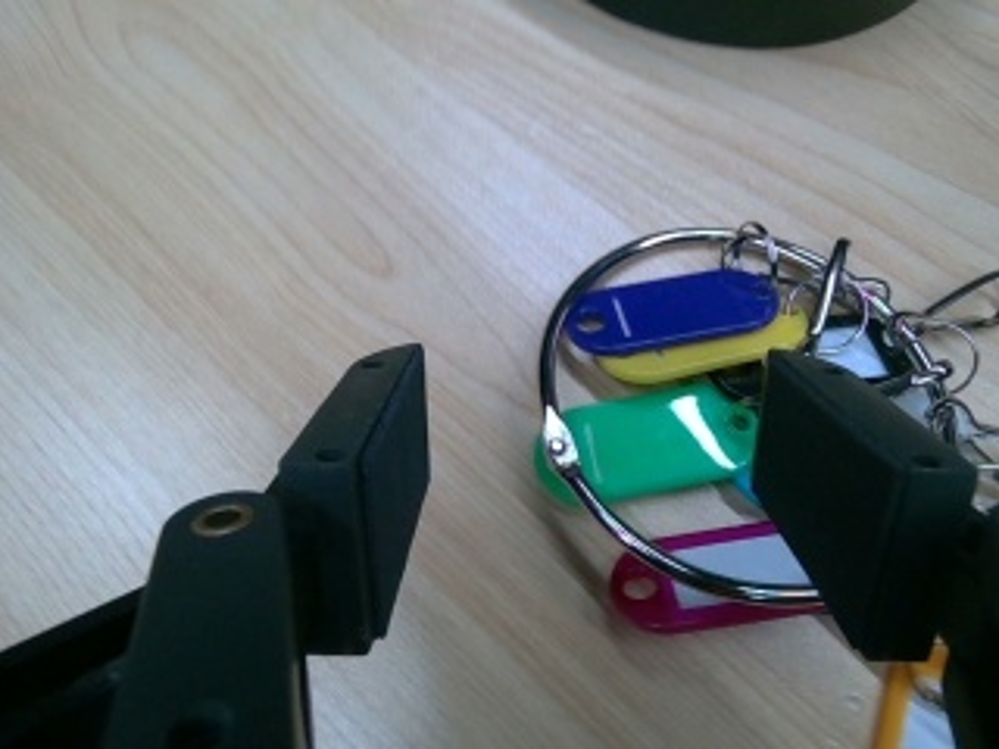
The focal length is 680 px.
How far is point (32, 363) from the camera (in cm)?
15.0
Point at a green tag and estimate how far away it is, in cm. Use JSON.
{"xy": [647, 438], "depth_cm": 14.2}
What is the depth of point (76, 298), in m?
0.155
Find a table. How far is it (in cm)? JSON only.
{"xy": [110, 204], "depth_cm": 16.3}
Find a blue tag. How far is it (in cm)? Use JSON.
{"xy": [672, 307], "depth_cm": 15.0}
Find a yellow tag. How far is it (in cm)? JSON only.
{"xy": [688, 366], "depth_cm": 14.2}
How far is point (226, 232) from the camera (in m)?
0.162
